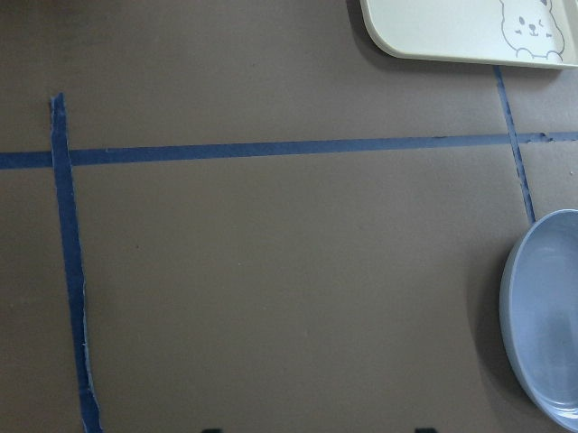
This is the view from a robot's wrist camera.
Input: Are the camera and point (85, 237) separated by more than 40cm? Return a boolean.
Output: False
Input: Say whether point (508, 391) is located less than 60cm from the camera that shot this. Return a boolean.
Output: True
Input: I'd like to know which is nearer the camera: point (446, 86) or point (145, 29).
Output: point (145, 29)
Input: What's the distance from my viewpoint to point (172, 142), in cm?
Output: 27.9
Input: For this image, determine the depth of point (501, 256). Report lengths in cm.
Output: 38.6
Input: How far into the scene is point (490, 235), counting from the camera, in cm?
Output: 38.5
